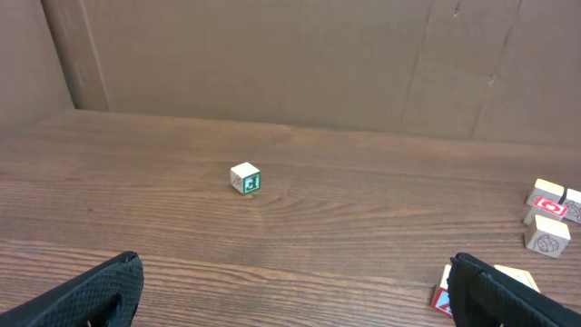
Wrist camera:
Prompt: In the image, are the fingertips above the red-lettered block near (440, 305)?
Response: Yes.

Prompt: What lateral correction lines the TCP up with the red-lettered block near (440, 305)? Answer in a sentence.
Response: The TCP must translate sideways to align with the red-lettered block near (440, 305), by 13.7 cm to the right.

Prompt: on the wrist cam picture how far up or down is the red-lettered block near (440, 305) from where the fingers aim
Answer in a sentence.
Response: The gripper's vertical error to the red-lettered block near (440, 305), expressed in its own frame, is 16.2 cm down.

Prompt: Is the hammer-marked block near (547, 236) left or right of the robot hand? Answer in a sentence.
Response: In this image, the hammer-marked block near (547, 236) sits on the gripper's right.

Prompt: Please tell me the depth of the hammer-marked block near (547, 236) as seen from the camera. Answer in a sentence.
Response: The picture puts the hammer-marked block near (547, 236) at a depth of 32.3 cm.

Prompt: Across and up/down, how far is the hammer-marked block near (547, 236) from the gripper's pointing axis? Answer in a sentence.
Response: The alignment correction needed for the hammer-marked block near (547, 236) in the end effector's frame is 28.4 cm to the right and 14.2 cm down.

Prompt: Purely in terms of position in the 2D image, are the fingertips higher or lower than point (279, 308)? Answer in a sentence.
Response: In the 2D image, the fingertips appear higher than point (279, 308).

